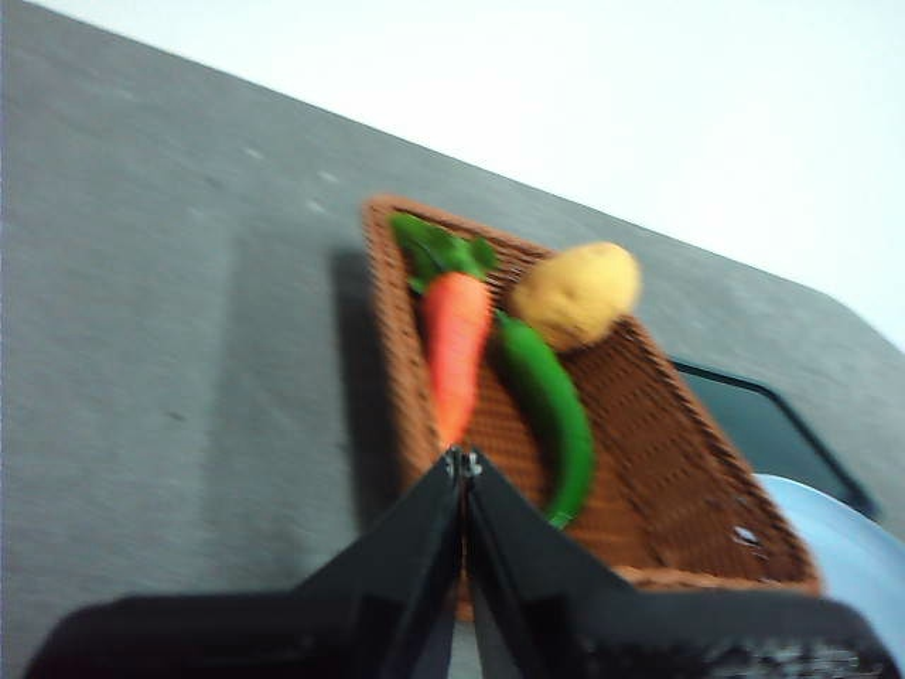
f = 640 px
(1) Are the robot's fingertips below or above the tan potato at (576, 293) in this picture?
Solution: Below
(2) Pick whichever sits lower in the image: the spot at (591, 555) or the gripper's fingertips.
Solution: The spot at (591, 555)
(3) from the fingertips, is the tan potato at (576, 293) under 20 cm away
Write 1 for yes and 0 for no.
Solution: 0
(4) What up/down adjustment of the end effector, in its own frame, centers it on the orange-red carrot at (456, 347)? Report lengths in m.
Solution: Down by 0.054 m
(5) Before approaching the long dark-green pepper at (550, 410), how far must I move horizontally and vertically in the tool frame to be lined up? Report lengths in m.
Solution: Right by 0.048 m, then down by 0.087 m
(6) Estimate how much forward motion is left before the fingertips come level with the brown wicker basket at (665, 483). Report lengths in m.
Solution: 0.185 m
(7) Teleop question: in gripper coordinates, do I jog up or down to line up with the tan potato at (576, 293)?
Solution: Down
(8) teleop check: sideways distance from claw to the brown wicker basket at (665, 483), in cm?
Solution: Right by 11.0 cm
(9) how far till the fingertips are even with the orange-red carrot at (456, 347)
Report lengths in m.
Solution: 0.210 m
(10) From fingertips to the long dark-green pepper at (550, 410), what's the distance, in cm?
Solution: 22.3 cm
